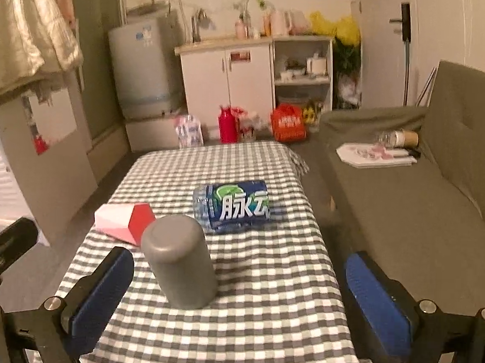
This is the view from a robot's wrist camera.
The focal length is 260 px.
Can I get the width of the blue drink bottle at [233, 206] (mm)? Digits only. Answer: 78
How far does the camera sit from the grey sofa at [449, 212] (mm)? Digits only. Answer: 623
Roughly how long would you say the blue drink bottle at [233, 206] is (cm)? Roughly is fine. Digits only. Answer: 11
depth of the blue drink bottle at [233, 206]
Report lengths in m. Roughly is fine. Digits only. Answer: 0.37
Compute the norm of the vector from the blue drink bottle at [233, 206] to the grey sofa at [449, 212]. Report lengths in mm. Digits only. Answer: 737
